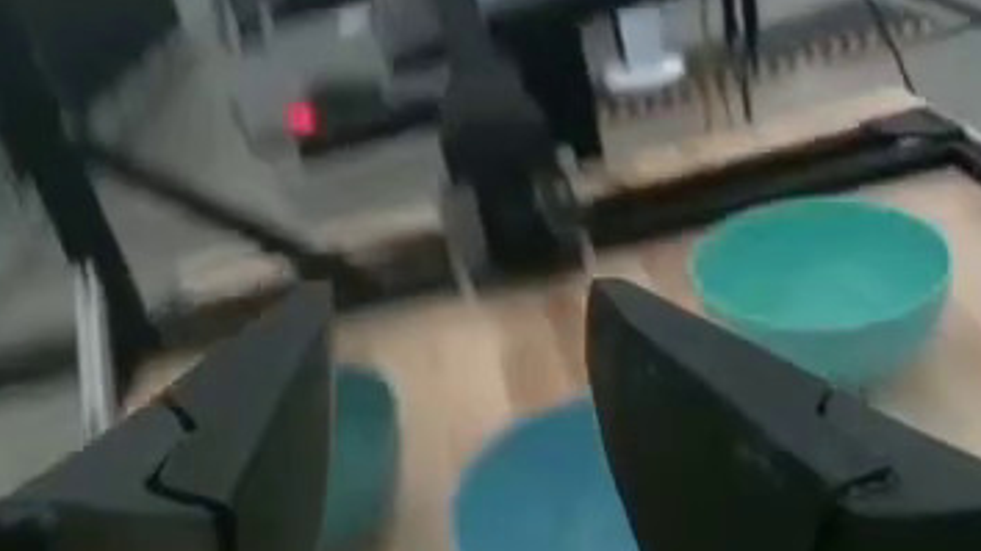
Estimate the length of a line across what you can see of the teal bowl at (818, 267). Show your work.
True span ≈ 14.5 cm
Edge pixels: (725, 225), (933, 329)
Span in the image = sqrt((933 - 725)^2 + (329 - 225)^2) = 233 px
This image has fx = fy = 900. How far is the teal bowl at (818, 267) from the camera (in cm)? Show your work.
Distance = focal length * true span / span in the image = 900 * 14.5 / 233 = 56.0 cm
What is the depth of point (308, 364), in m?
0.088
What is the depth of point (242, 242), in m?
0.781
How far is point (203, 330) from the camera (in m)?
0.831
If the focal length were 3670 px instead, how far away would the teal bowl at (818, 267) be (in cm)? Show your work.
Distance = focal length * true span / span in the image = 3670 * 14.5 / 233 = 228.4 cm
